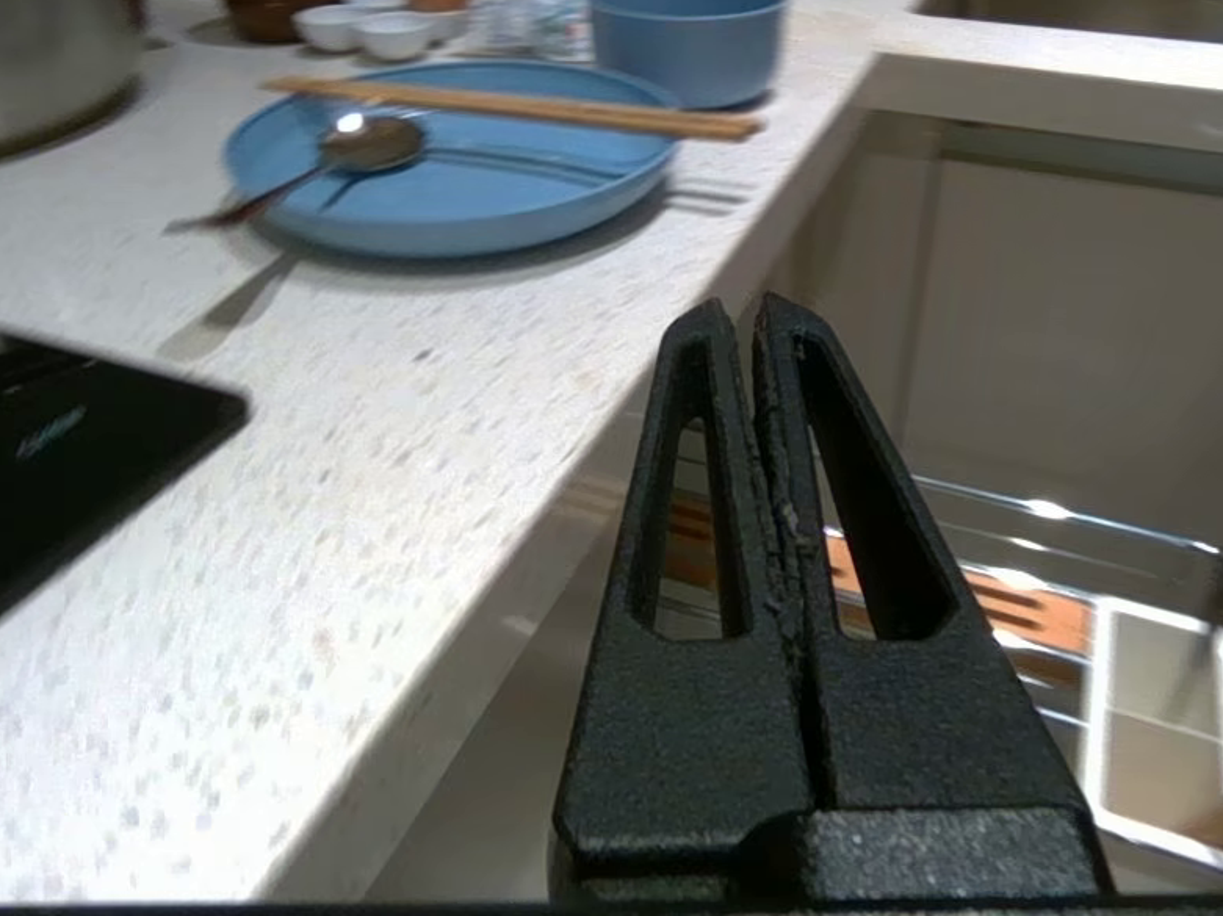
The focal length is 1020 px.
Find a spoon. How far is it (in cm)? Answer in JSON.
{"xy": [370, 146], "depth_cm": 48.6}
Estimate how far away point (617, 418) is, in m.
0.34
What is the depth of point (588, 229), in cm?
45.0
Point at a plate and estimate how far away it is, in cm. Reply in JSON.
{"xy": [487, 216], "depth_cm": 39.9}
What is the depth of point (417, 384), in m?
0.35
